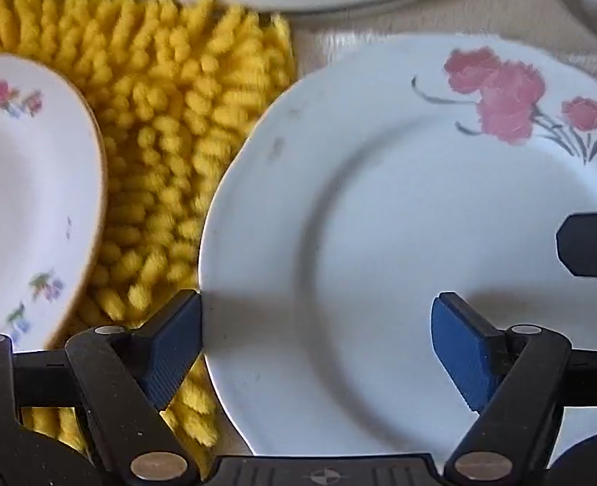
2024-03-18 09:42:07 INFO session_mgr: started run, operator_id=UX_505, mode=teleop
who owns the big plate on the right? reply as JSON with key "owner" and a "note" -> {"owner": null, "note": "can't tell ownership from the photo"}
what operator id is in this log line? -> The operator id is UX_505.
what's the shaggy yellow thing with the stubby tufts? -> It looks like a chenille-style mat or cleaning cloth.
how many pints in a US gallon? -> 8 pints
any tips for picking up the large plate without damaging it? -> Grip it gently by the rim and keep it level, since it looks breakable.
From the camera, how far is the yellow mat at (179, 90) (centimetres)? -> 21.7cm
